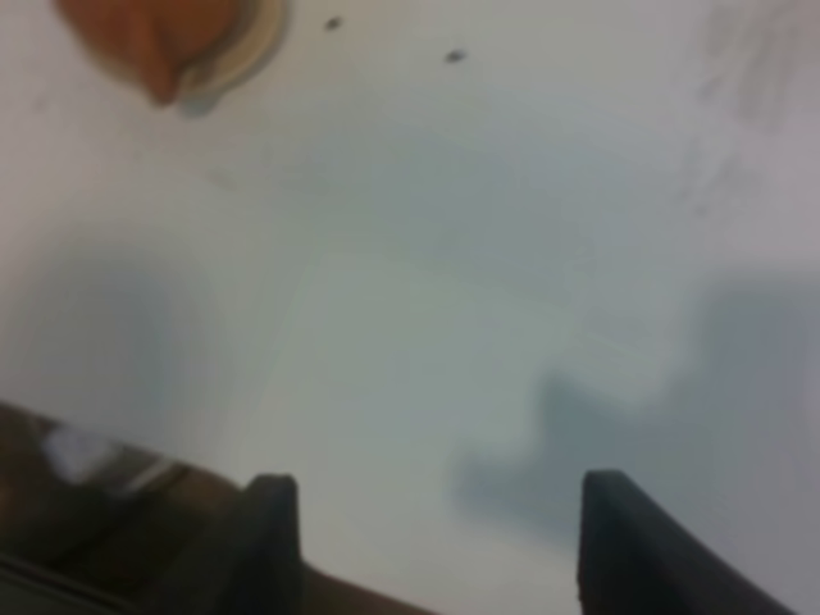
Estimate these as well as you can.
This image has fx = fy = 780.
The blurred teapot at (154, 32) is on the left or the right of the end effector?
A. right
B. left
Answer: B
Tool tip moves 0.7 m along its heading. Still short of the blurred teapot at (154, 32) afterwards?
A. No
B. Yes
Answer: A
